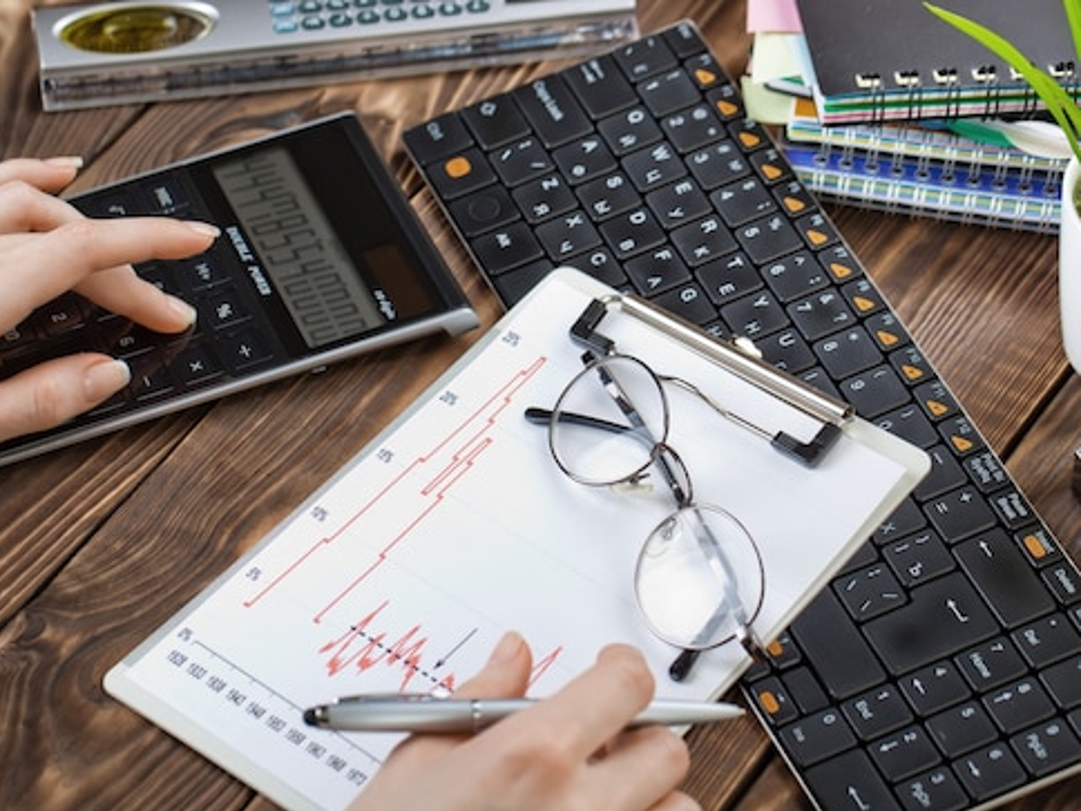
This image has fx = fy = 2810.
1. how far away is the clipboard @ (x=501, y=544) from the black calculator @ (x=251, y=280)
The direct distance between the black calculator @ (x=251, y=280) and the clipboard @ (x=501, y=544) works out to 13.7cm.
2. From where this photo was taken, how far away is the metal clipboard clip?
As far as I can tell, the metal clipboard clip is 88.6cm from the camera.
3. How far away does the clipboard sit from the point where this was shot?
The camera sees the clipboard at a depth of 86.6cm.
4. At what distance from the camera does the keyboard key @ (x=856, y=800) appear?
The z-distance from the camera to the keyboard key @ (x=856, y=800) is 82.7cm.
5. Estimate the camera's range to the silver pen.
Along the camera's viewing axis, the silver pen is 79.8cm out.
